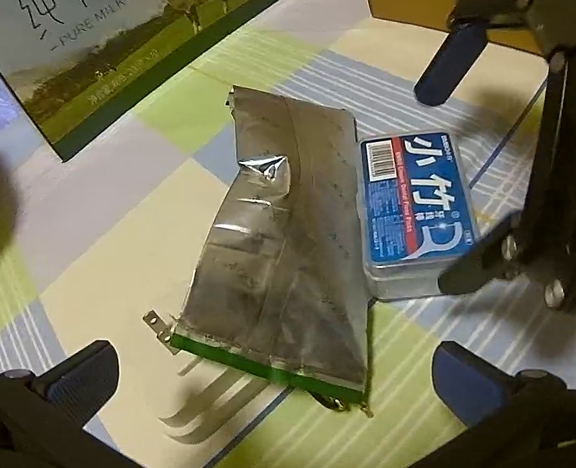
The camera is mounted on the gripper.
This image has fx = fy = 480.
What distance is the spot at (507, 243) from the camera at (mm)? 155
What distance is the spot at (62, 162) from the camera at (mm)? 382
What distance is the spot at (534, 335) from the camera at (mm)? 195
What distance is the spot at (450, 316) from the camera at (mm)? 215
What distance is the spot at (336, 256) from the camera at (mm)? 212
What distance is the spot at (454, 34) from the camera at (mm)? 208
